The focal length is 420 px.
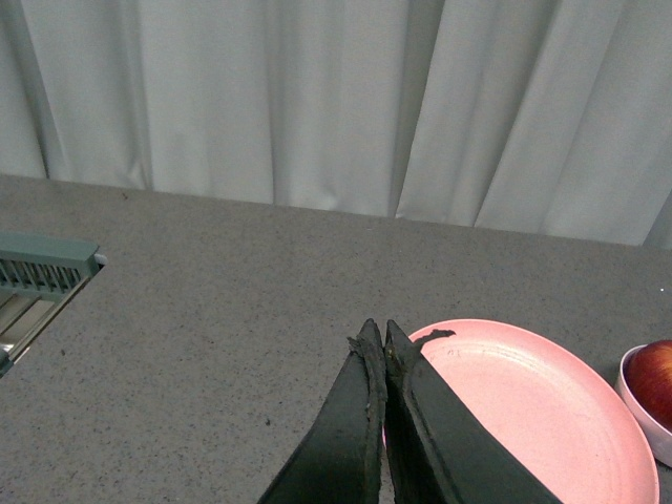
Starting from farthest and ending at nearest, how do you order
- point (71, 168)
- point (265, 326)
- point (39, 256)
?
point (71, 168) → point (39, 256) → point (265, 326)

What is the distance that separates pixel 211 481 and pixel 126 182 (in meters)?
0.552

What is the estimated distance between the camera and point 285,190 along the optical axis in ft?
2.234

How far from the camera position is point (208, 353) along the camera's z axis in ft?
1.409

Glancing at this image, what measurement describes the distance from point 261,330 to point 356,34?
1.254 feet

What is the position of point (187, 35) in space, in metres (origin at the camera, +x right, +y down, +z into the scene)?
(-0.196, -0.298, 0.553)

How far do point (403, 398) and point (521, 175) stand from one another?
59.9 centimetres

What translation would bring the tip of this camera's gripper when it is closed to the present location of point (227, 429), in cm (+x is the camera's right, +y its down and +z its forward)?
(-10.3, 12.8, 25.8)

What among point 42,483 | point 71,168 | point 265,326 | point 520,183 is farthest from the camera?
point 71,168

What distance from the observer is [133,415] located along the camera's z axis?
367mm

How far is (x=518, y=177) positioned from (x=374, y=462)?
615 millimetres

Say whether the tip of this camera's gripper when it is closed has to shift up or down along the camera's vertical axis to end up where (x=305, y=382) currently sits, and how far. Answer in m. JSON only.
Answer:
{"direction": "down", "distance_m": 0.101}

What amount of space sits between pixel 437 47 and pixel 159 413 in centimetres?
50.5

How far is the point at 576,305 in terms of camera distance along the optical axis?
526mm

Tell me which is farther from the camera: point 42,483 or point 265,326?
point 265,326

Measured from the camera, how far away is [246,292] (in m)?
0.510

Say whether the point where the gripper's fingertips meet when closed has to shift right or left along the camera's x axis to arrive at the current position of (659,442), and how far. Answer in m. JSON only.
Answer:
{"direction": "right", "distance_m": 0.261}

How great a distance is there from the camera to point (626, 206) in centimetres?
61.1

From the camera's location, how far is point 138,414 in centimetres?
36.8

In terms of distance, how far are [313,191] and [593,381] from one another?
1.489 feet

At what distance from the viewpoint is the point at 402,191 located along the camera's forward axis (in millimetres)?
639

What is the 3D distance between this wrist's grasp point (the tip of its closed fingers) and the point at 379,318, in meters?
0.388

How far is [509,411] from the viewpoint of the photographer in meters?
0.382

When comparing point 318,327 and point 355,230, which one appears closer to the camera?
point 318,327

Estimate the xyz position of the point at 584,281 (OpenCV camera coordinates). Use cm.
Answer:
(34.0, 3.1, 56.7)

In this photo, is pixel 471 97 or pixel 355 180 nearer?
pixel 471 97

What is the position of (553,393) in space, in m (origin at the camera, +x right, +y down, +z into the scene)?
(0.210, 0.128, 0.399)
